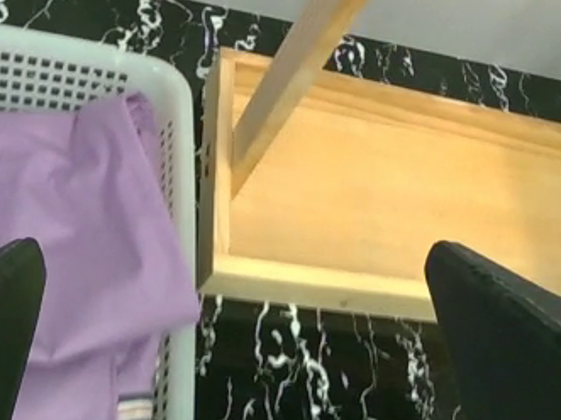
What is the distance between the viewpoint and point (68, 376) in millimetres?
389

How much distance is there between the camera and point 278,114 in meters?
0.504

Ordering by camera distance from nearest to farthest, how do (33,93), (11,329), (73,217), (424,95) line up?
(11,329), (73,217), (33,93), (424,95)

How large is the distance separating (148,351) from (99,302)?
0.046 meters

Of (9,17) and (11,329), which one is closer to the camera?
(11,329)

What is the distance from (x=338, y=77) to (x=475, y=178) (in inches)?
7.92

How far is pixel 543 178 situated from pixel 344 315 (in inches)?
13.07

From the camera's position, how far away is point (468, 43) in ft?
2.708

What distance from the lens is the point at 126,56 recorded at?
0.526m

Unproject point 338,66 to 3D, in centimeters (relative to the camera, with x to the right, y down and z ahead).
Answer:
(6.6, -16.6, 76.1)

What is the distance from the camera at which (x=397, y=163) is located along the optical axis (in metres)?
0.716

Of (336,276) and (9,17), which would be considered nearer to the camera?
(336,276)

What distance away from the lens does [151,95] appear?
53.8 cm

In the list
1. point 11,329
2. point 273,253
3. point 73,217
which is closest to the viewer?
point 11,329

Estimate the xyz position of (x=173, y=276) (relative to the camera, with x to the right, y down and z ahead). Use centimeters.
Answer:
(-6.8, 4.2, 41.8)

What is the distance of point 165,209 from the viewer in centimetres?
43.4

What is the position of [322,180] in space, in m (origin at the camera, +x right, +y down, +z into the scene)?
(0.042, -0.031, 0.668)

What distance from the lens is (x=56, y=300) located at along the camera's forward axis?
41.1 centimetres

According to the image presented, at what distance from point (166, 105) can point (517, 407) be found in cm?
45.8

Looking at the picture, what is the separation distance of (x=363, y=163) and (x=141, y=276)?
34.8 cm

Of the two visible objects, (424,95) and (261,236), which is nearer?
(261,236)

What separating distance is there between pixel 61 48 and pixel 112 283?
21.2cm

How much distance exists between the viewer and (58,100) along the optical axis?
0.544 meters
